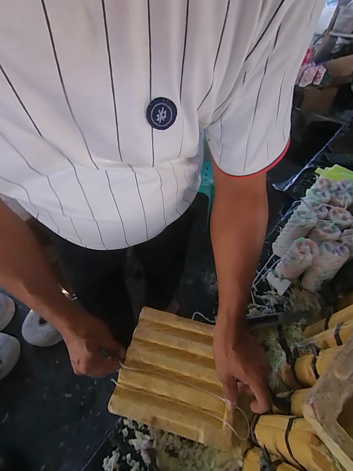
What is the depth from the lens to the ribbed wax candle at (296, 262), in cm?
49.1
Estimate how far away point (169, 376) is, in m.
0.397
